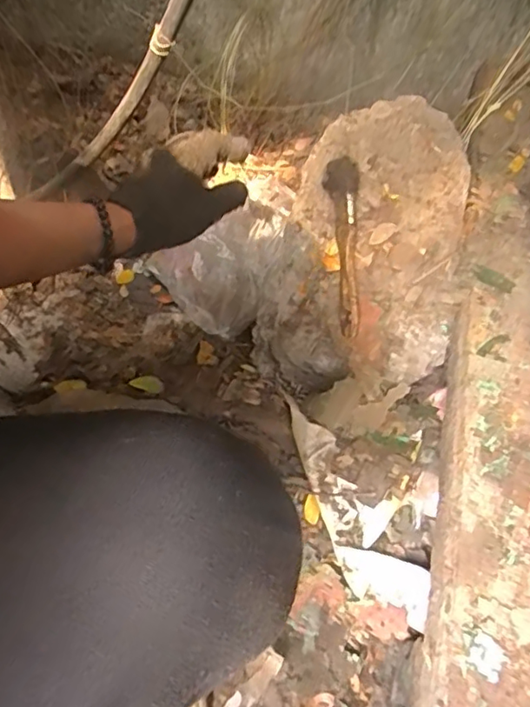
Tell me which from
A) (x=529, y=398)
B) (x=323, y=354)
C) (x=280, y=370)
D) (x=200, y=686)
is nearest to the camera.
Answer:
(x=200, y=686)

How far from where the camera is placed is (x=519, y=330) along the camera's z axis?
1.676 ft

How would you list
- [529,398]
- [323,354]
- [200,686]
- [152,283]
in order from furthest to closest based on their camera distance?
[152,283], [323,354], [529,398], [200,686]

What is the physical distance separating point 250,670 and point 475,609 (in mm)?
233

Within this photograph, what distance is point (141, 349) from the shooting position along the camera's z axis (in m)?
0.73

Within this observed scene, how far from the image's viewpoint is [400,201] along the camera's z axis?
58.4 centimetres

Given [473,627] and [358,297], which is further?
[358,297]

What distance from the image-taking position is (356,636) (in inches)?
21.52

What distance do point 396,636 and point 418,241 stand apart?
38.1 centimetres

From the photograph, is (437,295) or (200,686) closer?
(200,686)

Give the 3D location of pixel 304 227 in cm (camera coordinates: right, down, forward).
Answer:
(4.3, -13.7, 60.8)

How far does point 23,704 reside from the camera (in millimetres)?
263

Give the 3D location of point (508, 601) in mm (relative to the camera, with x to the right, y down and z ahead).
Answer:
(169, 171, 397)

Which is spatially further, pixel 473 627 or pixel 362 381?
pixel 362 381

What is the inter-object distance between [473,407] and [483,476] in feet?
0.20

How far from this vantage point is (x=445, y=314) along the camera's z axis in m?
0.55

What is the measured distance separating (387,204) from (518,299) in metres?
0.16

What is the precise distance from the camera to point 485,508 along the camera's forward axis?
0.44 meters

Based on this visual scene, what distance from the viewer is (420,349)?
557 mm

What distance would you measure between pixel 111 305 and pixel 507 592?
558mm

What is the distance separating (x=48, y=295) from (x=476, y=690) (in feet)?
2.07

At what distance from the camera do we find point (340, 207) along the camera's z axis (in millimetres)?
581

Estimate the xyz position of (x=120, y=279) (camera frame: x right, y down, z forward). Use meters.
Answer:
(-0.197, -0.101, 0.761)
